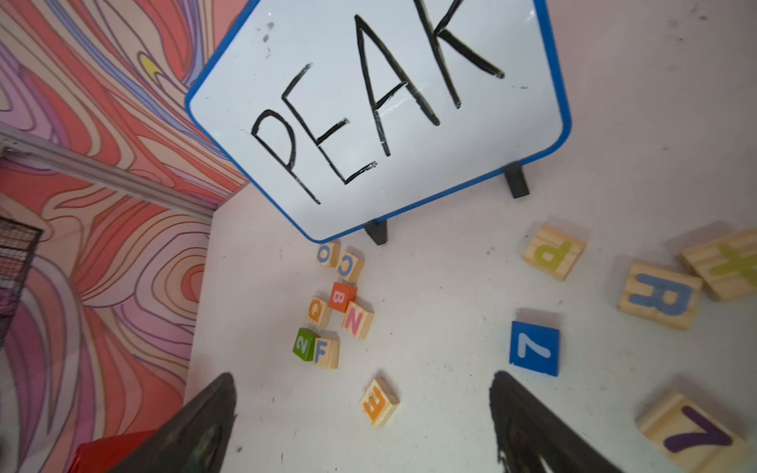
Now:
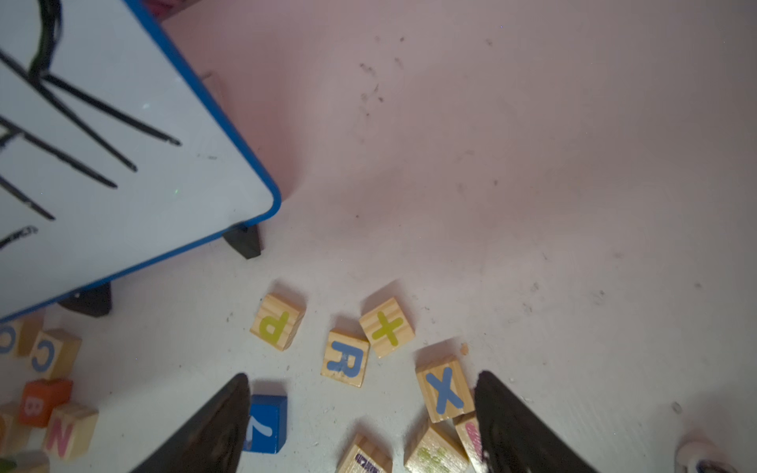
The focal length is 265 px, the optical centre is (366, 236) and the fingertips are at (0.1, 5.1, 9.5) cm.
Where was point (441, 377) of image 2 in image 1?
out of view
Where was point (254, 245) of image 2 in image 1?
[525, 183]
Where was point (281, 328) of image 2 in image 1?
[561, 257]
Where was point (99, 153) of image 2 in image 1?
[442, 93]
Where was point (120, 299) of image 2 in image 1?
[393, 234]
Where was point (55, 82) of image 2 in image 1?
[444, 36]
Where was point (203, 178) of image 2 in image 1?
[506, 111]
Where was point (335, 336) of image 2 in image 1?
[642, 268]
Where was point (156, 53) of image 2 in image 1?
out of view
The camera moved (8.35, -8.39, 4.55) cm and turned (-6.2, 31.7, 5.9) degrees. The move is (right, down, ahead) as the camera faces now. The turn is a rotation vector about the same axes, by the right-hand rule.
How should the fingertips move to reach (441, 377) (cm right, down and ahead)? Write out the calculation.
Match in image 1: out of view, so can't triangulate
Depth by eye ≈ 17.7 cm
Right of the camera ≈ 5.0 cm
Down from the camera ≈ 8.8 cm
From the fingertips = (right, down, depth) − fingertips = (5.0, 8.8, 17.7) − (0.1, 5.1, 9.5) = (4.9, 3.7, 8.2) cm
Would closing now pinch that exact spot? no
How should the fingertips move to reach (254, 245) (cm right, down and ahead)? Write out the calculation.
Match in image 1: (525, 183)
Lens distortion: small
Without the rotation = (525, 183) rotated by (6.2, -31.7, -5.9) degrees = (358, 154)
Parallax in x = 358 − 254 = 104 px
Pixels from centre = 358 − 366 = -8 px
Depth = (focal length × move right − pixels from centre × move ahead) / parallax = (265 × 8.35 − (-8) × 4.55) / 104 = (2212.75 − (-36.4)) / 104 = 2249.15 / 104 = 21.6 cm
Right of the camera = (x − centre x) × depth / focal length = (254 − 366) × 21.6 / 265 = -9.1 cm
Down from the camera = (y − centre y) × depth / focal length = (245 − 236) × 21.6 / 265 = 0.7 cm
From the fingertips = (right, down, depth) − fingertips = (-9.1, 0.7, 21.6) − (0.1, 5.1, 9.5) = (-9.2, -4.4, 12.1) cm
Would closing now pinch that exact spot? no
